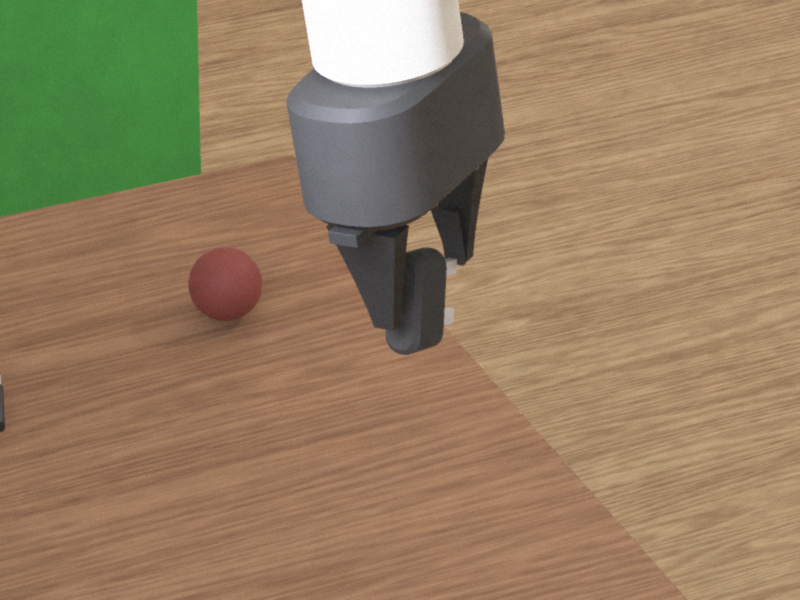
what depth is the surface at x=259, y=273 at
(Unit: m) Just the number.
1.79

Calculate the distance from the ball @ x=225, y=283 to the charger @ x=423, y=302. (Unit: m) Just the number.
0.57

Does the gap between the lens and the surface at x=420, y=215 exceed 0.8 m? Write 1 for yes and 0 for no.
1

I'd like the distance from the camera to the ball @ x=225, y=283. (Unit: m) Just the number.
1.77

The surface at x=391, y=96 to the surface at x=36, y=287, how far, in m? Just the number.
0.73

how far is it the surface at x=692, y=379 to the surface at x=40, y=221
(Unit: m) Just the number.
1.68

What depth would a depth sensor at the camera report for the surface at x=391, y=96, in m? Just the number.
1.13

how far the surface at x=420, y=215 from the surface at x=259, y=273
(Unit: m) Just the number.
0.64

